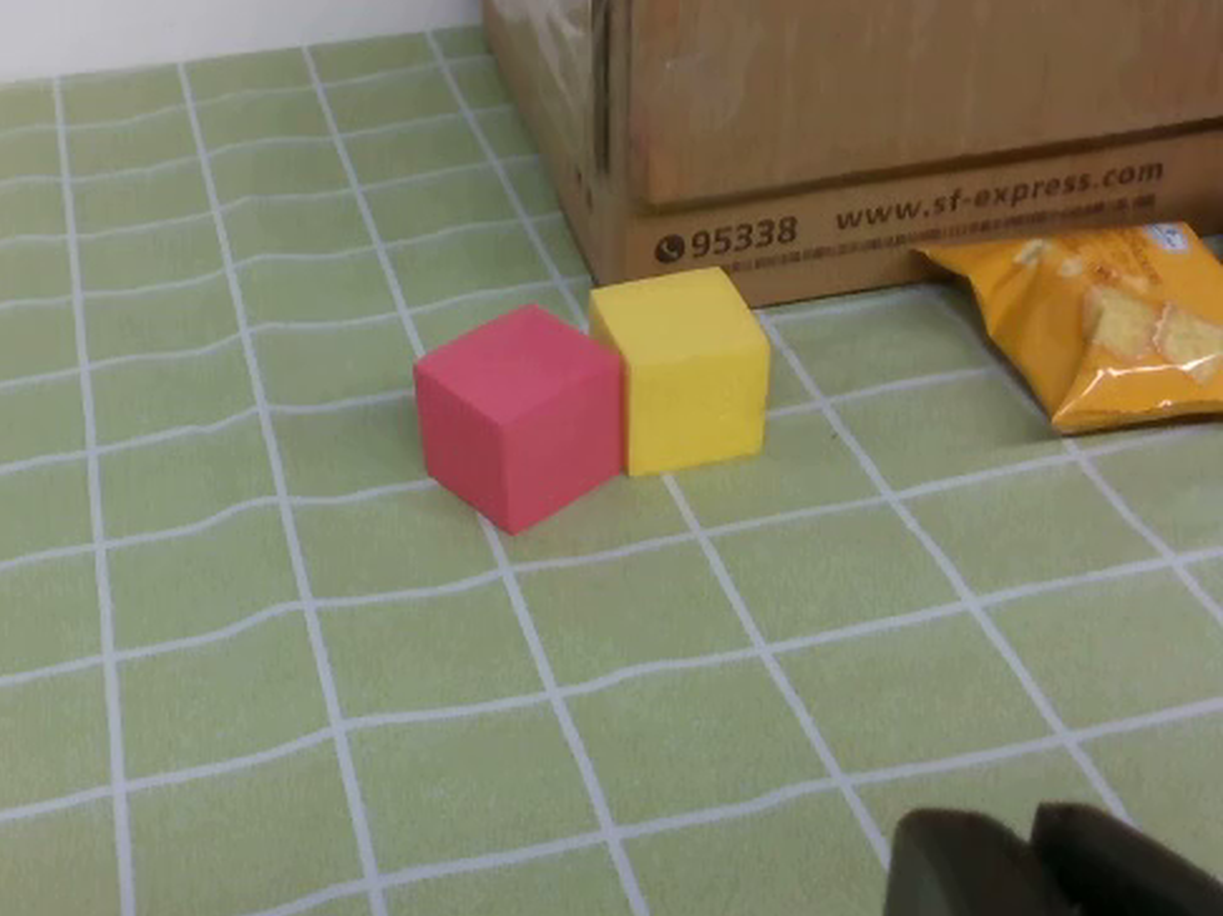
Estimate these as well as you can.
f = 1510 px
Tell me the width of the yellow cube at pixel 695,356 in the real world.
0.035 metres
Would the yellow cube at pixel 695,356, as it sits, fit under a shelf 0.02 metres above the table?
no
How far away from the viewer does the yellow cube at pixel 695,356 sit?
0.364 metres
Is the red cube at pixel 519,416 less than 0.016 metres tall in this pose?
no
